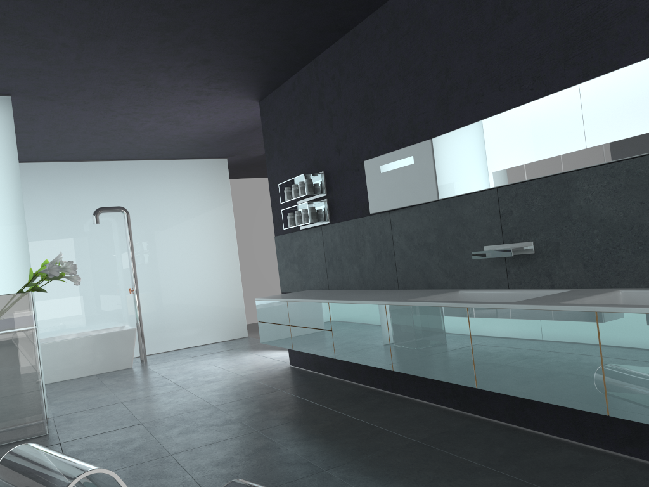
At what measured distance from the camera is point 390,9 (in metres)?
5.22

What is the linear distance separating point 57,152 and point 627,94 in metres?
8.95

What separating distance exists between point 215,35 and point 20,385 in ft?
13.3

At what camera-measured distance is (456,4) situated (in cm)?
448

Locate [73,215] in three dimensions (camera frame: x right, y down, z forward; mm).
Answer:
(-4602, -743, 10316)

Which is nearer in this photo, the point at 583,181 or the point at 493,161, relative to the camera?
the point at 583,181

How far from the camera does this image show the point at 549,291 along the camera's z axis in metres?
3.85

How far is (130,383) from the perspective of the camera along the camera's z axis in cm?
814

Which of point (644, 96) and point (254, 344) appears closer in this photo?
point (644, 96)

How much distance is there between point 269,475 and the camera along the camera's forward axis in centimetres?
399

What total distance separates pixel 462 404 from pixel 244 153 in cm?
802

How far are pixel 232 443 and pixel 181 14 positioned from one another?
3.79 m

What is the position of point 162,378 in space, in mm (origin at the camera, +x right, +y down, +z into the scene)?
(-2358, 1792, 8183)

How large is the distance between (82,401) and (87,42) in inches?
174

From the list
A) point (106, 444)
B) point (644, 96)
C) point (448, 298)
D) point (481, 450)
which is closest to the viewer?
point (644, 96)

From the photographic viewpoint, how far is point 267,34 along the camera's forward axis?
5670 millimetres

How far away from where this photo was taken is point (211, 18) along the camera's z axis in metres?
5.16

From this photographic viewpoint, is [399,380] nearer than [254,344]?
Yes

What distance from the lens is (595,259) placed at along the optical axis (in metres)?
3.62

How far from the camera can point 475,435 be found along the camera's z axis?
4305 mm

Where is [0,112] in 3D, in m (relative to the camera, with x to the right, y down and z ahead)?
(-3.73, -1.65, 6.47)

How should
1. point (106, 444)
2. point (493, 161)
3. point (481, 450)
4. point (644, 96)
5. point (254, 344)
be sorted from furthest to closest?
point (254, 344), point (106, 444), point (493, 161), point (481, 450), point (644, 96)

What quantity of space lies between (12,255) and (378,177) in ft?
14.1
